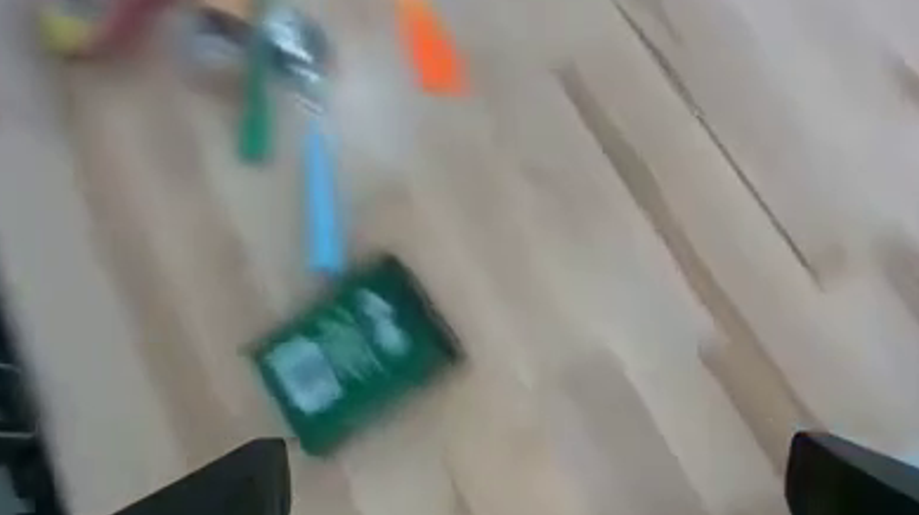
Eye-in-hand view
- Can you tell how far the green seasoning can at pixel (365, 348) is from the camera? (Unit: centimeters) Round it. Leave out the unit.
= 33
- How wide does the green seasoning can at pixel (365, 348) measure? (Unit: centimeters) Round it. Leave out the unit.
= 8
